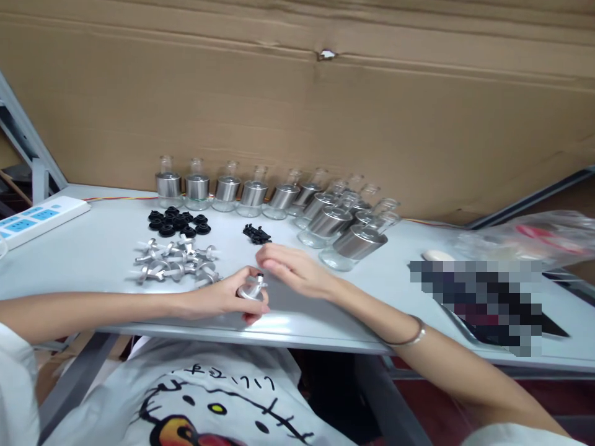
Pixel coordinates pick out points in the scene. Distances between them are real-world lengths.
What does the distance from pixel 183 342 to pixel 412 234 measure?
0.601 meters

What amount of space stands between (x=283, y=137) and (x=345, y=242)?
0.998ft

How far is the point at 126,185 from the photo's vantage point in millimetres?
423

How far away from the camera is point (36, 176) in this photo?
266 millimetres

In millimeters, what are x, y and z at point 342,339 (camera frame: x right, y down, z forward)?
(53, 201, 297)

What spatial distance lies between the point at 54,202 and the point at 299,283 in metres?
0.497

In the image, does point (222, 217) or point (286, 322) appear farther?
point (222, 217)

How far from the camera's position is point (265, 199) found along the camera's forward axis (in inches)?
18.77

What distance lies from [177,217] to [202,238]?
0.073 m

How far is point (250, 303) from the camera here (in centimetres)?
22.0

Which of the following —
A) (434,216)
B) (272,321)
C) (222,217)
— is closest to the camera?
(272,321)

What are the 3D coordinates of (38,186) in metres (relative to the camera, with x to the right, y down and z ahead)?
(-0.576, -0.114, 0.273)

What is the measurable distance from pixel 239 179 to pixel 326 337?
38.2 centimetres

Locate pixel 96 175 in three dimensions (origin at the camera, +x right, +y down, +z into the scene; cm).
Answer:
(-54.8, -18.1, 39.6)

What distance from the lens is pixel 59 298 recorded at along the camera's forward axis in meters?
0.136

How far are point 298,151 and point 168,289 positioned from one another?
438 millimetres

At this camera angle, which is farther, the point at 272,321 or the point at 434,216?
the point at 434,216

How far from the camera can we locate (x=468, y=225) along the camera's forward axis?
765mm

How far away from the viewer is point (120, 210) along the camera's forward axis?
323 millimetres

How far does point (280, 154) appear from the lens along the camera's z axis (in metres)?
0.446

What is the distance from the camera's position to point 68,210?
0.250 meters

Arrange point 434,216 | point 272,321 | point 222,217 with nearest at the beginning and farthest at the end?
1. point 272,321
2. point 222,217
3. point 434,216
